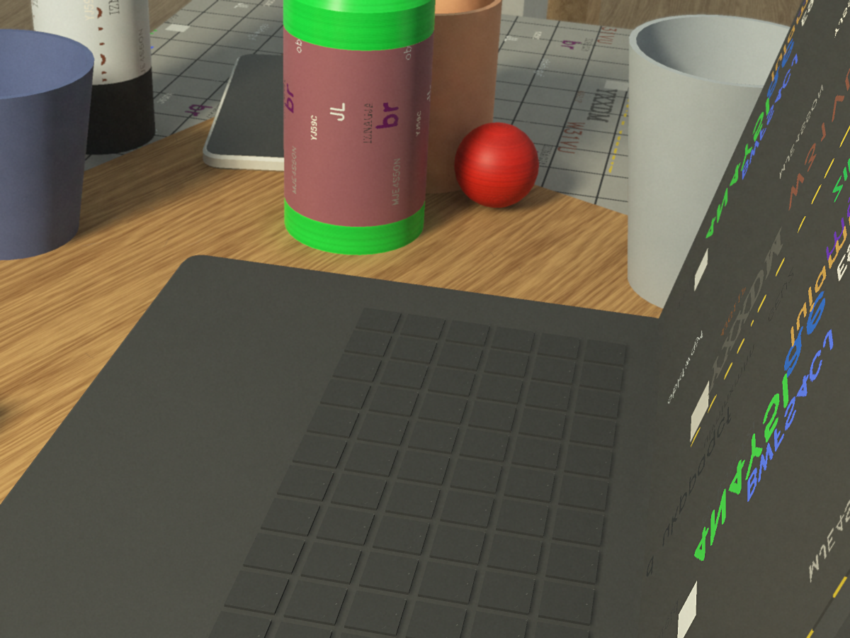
* **pixel column 501, row 536 distance from the ball at column 496, row 164 (centimeters):** 26.2
* **foreground pick, pixel column 603, row 40 vs the ball at column 496, row 164:** ball at column 496, row 164
* **deeper object, pixel column 423, row 390 vs pixel column 501, row 536:** pixel column 423, row 390
